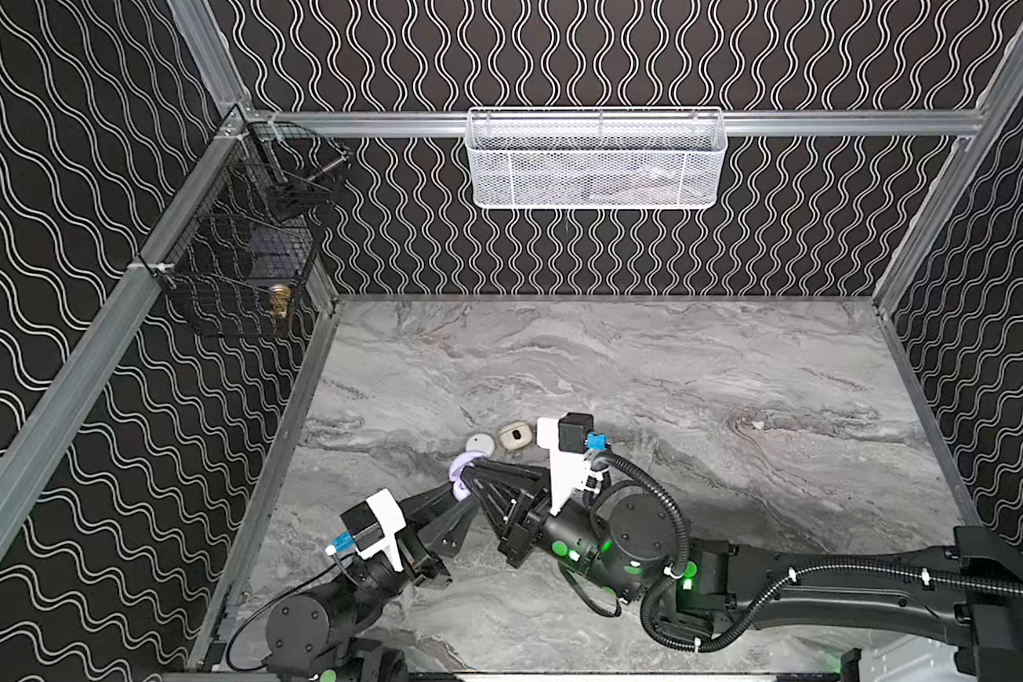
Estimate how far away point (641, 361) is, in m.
1.135
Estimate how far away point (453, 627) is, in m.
0.832
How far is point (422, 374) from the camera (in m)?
1.109
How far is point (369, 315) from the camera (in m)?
1.210
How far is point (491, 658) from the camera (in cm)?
80.6
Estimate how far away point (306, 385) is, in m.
1.137
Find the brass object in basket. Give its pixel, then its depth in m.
(279, 292), 0.837 m
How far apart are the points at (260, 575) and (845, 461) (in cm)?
95.1
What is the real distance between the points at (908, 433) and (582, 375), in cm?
58.6
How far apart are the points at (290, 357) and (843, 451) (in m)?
1.037
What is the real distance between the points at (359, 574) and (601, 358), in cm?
64.5
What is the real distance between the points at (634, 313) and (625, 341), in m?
0.083
